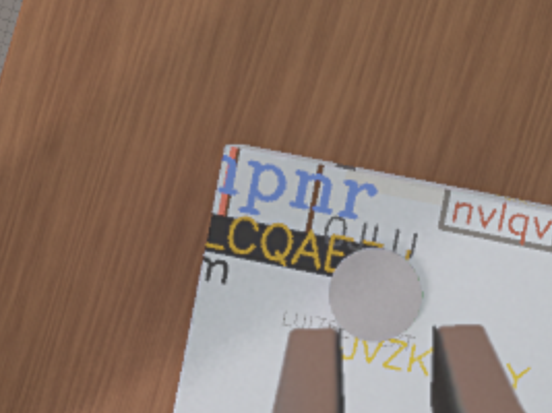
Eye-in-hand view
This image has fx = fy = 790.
In the real scene, the box located at <474, 259> and the point at <38, 215> are separated by 13.4 cm, point to point.
Depth-wise, of the point at <38, 215> and the box located at <474, 259>, the nearer is the box located at <474, 259>.
Along the camera's viewing axis, the coin located at <375, 294> is 21.2 cm out.
The distance between the lens and the point at <123, 67> is 24.5 cm.
The camera depth at the point at <449, 83> is 23.5 cm.
A straight line from the point at <226, 91> to the coin located at <375, 294> would be 7.8 cm long.
